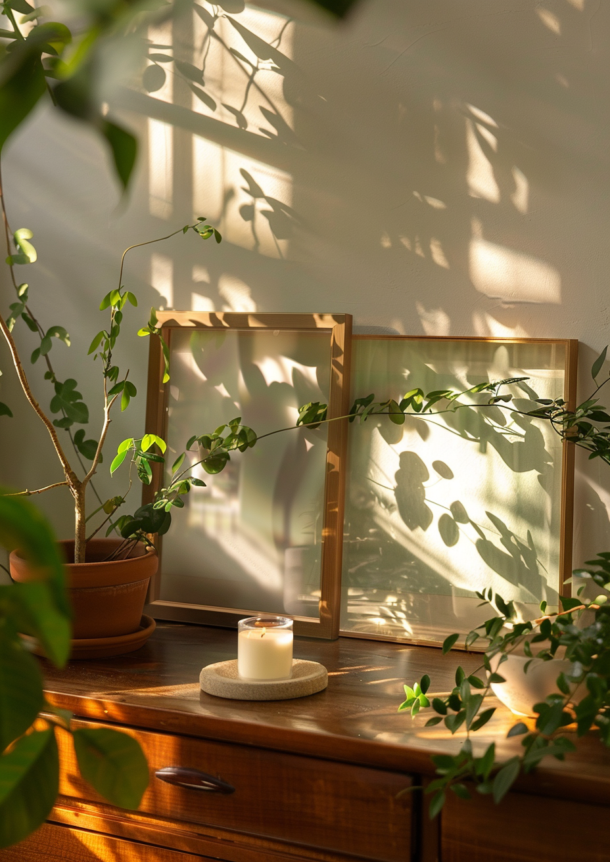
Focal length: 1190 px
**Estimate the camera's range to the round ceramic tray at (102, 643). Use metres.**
~1.572m

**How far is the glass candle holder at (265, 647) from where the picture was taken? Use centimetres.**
~145.5cm

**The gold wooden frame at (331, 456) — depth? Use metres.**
~1.695m

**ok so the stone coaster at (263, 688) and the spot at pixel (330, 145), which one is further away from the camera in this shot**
the spot at pixel (330, 145)

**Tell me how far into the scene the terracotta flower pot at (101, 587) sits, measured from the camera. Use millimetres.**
~1570mm

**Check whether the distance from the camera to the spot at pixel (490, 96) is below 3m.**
yes

